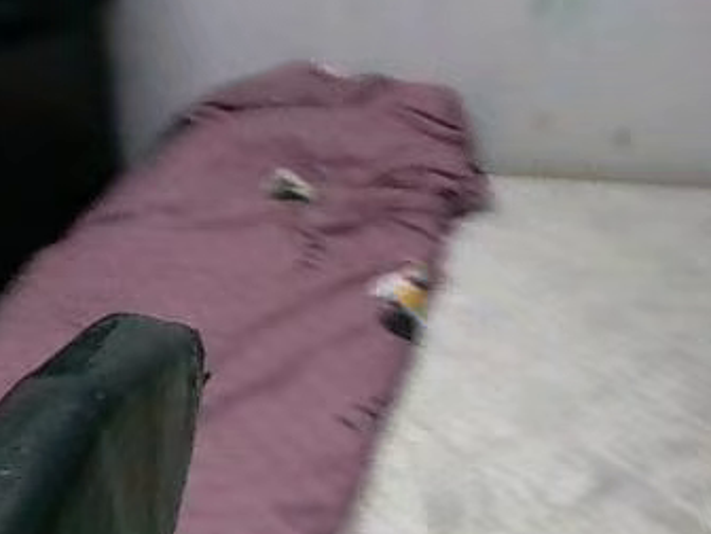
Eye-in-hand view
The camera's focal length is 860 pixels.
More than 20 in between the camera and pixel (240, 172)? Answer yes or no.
Yes.

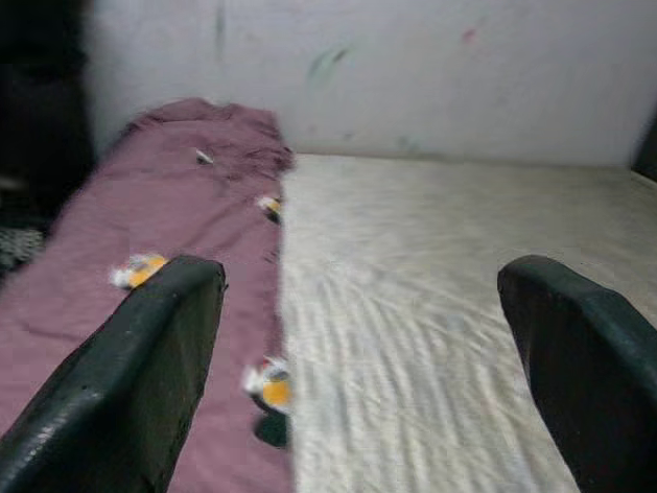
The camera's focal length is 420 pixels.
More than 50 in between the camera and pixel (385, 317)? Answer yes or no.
No.

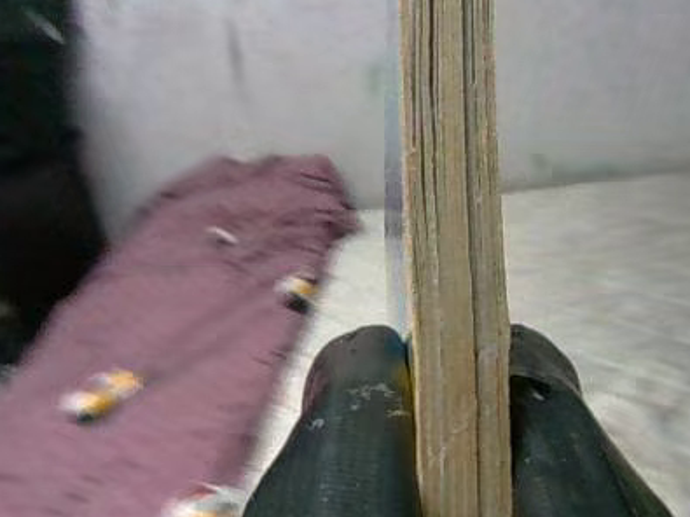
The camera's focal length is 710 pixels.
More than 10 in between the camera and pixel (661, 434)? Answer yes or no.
Yes.

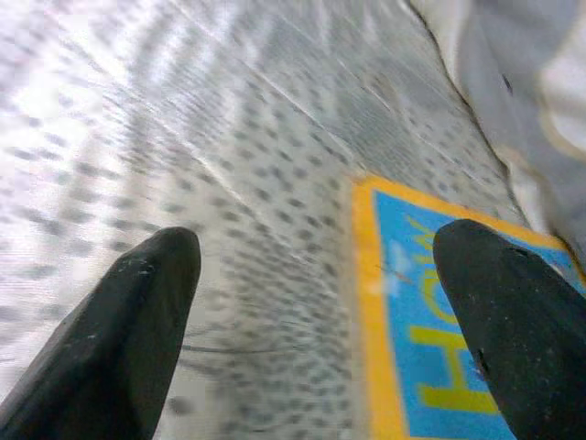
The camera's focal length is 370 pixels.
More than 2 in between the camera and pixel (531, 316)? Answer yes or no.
Yes.

